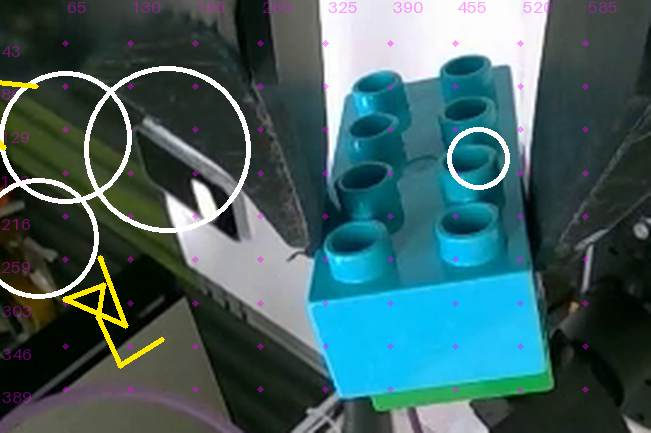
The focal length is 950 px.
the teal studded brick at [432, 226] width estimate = 0.031 metres
